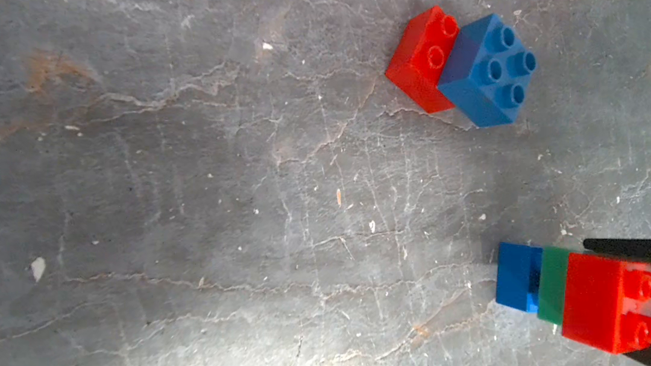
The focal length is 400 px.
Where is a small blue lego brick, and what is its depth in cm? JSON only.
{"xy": [489, 70], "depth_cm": 16.2}
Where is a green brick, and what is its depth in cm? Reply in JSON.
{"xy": [553, 275], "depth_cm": 17.7}
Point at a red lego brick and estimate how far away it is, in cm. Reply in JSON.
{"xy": [433, 29], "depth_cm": 17.8}
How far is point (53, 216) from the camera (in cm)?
12.9
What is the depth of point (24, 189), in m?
0.126
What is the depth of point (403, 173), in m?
0.194
